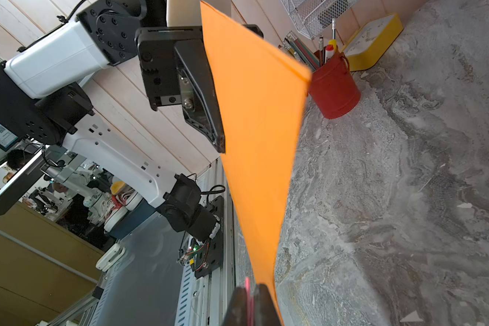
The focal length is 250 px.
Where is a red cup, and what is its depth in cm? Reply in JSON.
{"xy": [334, 92], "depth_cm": 52.2}
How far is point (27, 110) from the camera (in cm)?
36.7
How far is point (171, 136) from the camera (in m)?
0.816
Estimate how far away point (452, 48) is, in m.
0.458
